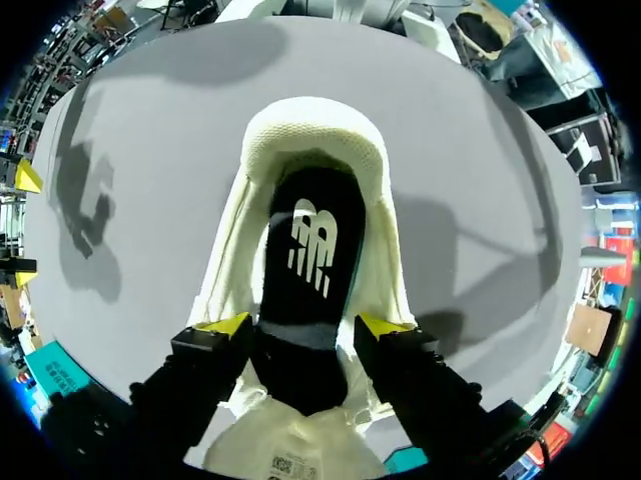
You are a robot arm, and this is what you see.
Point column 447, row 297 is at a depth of 18 centimeters.
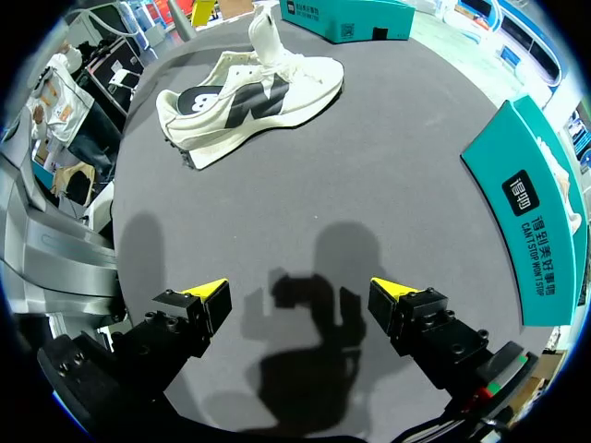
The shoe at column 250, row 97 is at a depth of 21 centimeters.
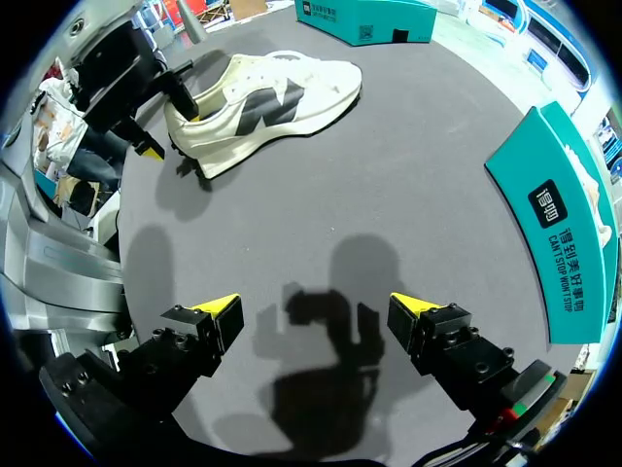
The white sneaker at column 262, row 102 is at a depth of 21 centimeters.
